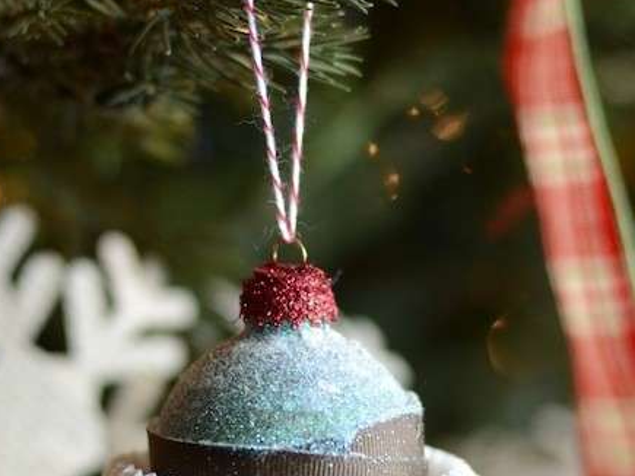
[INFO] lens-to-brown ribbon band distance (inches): 15.6
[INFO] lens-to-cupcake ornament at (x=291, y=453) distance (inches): 15.5
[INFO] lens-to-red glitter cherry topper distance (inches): 16.1
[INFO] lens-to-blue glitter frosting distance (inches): 15.7
